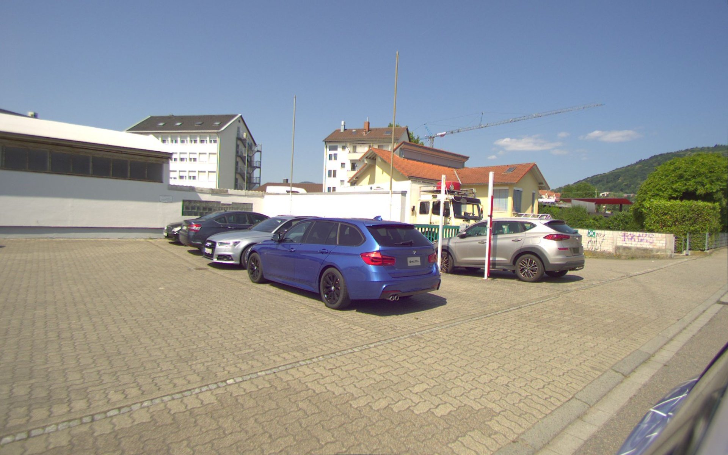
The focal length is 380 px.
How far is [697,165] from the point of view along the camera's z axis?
22283 mm

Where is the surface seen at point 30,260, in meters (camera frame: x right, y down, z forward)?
(-8.05, 0.88, 9.21)

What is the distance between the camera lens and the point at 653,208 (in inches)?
864

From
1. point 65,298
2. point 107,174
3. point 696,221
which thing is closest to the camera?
point 65,298

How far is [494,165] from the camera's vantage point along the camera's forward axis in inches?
1658

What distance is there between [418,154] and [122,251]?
34.6 meters

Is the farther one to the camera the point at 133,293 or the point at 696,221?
the point at 696,221

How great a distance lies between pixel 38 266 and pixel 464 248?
34.9 ft

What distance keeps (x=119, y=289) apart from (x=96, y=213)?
32.9 ft

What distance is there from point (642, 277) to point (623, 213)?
33.0 metres

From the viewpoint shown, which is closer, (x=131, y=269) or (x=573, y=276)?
(x=131, y=269)

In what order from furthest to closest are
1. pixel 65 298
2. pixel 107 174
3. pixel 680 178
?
pixel 680 178 → pixel 107 174 → pixel 65 298

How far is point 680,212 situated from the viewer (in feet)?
68.4

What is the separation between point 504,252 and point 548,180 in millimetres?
34479

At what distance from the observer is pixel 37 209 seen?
1353 centimetres

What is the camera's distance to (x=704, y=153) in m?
22.9

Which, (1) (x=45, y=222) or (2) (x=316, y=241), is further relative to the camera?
(1) (x=45, y=222)

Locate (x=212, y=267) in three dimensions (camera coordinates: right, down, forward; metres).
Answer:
(-3.97, 1.15, 10.19)

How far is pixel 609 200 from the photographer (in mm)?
50670

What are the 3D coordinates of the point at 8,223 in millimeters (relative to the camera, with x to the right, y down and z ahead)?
(-12173, 23, 13049)

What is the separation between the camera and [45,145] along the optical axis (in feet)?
44.8

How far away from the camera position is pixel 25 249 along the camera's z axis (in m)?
10.9

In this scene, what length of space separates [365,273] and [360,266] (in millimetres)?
126
